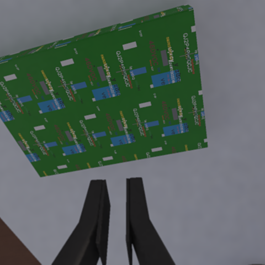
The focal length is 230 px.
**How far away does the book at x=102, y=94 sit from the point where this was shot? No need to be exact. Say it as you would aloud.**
Twenty-two centimetres

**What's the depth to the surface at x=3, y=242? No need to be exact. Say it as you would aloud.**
One hundred fifty-five centimetres

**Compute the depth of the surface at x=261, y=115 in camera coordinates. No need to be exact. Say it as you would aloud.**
Twenty-six centimetres

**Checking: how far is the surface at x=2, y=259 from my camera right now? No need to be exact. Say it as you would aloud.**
One hundred sixty-eight centimetres

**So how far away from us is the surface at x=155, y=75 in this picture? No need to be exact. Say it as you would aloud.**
Twenty-one centimetres

